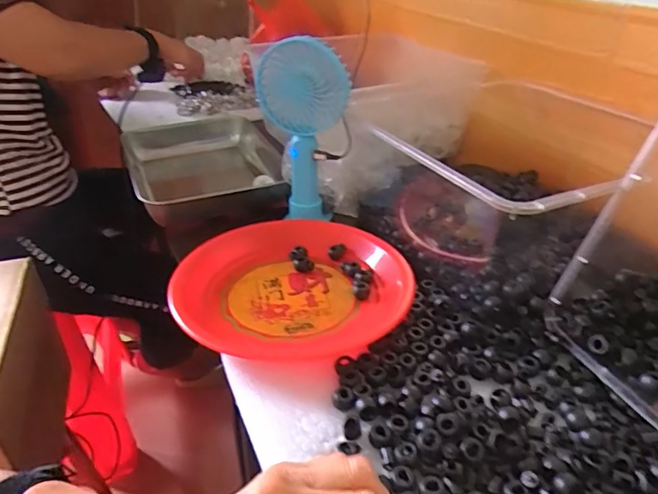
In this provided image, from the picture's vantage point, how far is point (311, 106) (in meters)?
0.548

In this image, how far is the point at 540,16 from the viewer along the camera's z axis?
0.622 metres

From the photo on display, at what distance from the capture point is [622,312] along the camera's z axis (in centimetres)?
42.6

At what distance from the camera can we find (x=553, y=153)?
2.129 feet

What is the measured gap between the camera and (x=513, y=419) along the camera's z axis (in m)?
0.365

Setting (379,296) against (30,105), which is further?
(30,105)

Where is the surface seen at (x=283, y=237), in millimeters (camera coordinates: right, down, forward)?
(-53, -10, 574)

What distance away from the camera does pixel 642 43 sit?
53.9cm

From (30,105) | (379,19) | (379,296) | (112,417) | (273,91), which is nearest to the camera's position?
(379,296)

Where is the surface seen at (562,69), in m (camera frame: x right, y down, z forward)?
(0.307, -0.233, 0.645)

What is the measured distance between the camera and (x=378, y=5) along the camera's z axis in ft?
2.868

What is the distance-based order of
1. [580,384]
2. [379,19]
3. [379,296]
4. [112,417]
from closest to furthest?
[580,384], [379,296], [379,19], [112,417]

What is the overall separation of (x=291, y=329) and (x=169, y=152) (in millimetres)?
460

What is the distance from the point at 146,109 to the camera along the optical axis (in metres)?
0.897

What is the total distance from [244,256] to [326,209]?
12.8 centimetres

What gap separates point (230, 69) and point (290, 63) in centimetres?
63.0

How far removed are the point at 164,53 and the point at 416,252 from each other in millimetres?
760

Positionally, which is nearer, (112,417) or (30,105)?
(30,105)

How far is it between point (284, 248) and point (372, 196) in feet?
0.500

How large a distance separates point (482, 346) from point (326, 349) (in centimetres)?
13.5

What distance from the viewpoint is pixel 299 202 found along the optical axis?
0.627m

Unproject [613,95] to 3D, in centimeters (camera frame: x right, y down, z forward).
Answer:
(34.5, -18.3, 59.5)

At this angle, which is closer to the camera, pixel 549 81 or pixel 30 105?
pixel 549 81
